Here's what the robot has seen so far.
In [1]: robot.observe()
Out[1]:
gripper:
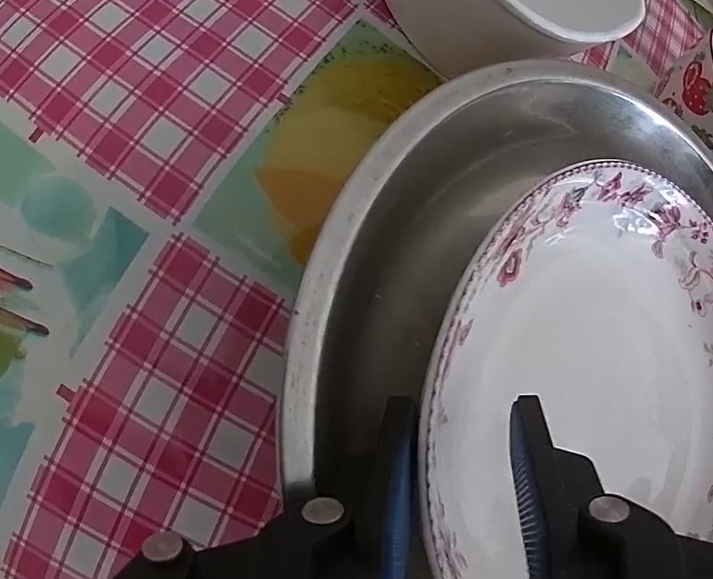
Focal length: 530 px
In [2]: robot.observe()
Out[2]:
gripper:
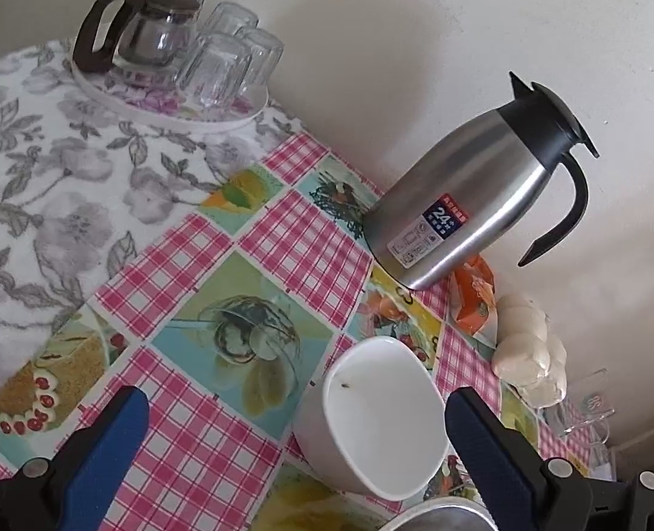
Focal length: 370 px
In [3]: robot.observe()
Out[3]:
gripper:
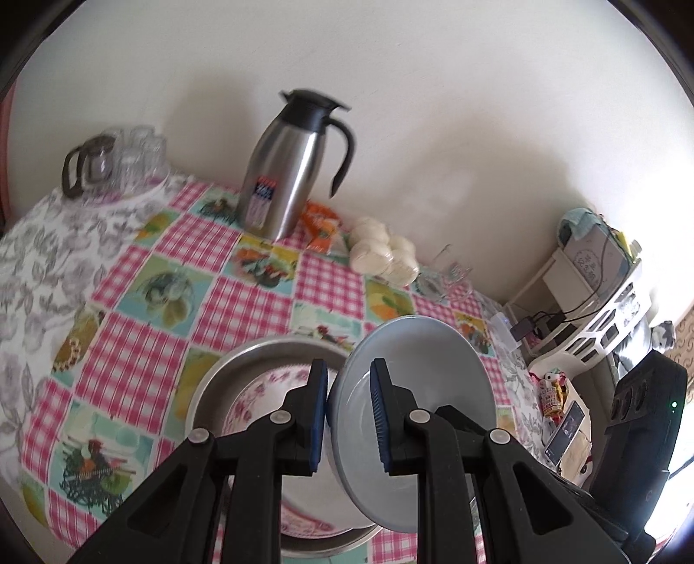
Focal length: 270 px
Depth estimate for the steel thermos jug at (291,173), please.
Approximately 15.6 inches.
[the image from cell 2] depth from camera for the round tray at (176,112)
Approximately 13.8 inches.
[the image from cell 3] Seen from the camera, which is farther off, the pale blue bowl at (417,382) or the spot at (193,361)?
The spot at (193,361).
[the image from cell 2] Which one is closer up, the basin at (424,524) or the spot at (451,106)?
The basin at (424,524).
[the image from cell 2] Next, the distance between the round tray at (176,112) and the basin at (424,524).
Approximately 17.0 inches.
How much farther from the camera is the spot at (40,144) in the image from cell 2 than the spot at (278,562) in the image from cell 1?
7.0 inches.
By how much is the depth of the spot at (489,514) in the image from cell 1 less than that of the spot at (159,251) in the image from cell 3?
7.9 inches.
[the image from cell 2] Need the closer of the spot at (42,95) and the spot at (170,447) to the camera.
The spot at (170,447).
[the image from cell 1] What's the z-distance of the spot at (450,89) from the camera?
Approximately 5.1 inches.
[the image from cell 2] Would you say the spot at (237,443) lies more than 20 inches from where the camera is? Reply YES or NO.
NO.
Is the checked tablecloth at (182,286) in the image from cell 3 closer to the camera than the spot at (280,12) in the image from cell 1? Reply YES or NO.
NO.
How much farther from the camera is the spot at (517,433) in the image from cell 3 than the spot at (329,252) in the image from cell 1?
12.5 inches.
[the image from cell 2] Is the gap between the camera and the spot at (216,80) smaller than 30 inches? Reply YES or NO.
YES.
